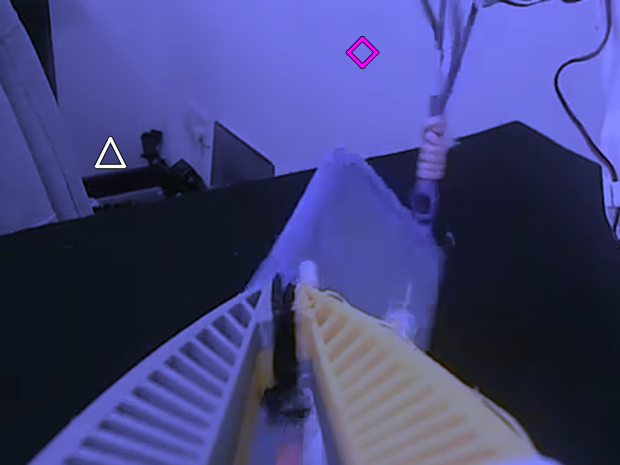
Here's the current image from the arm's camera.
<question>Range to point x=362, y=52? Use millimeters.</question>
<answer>About 1179 millimeters</answer>
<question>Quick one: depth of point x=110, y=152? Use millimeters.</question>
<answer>About 2136 millimeters</answer>
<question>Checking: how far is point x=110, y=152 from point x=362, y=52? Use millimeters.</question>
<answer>About 1209 millimeters</answer>
